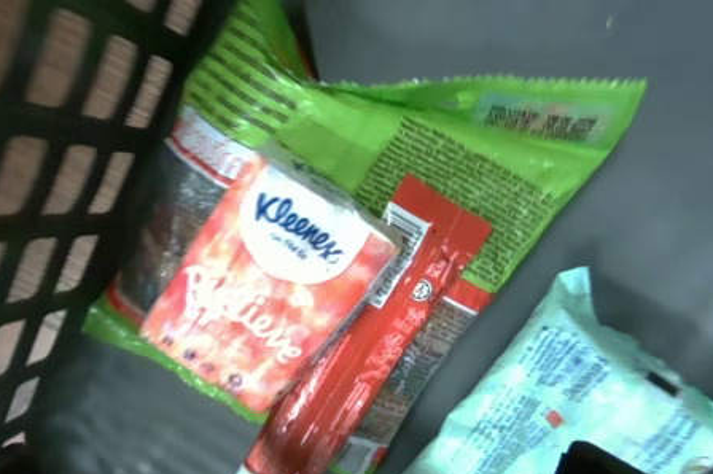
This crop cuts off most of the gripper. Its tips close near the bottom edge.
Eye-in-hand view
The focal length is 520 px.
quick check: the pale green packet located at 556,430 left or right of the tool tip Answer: right
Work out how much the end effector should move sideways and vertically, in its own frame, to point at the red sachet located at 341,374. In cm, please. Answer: right 1.4, down 3.7
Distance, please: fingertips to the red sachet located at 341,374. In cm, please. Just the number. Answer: 9.0
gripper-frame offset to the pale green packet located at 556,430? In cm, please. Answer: right 9.1, down 5.4, forward 7.1
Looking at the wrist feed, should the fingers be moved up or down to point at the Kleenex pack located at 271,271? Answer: up
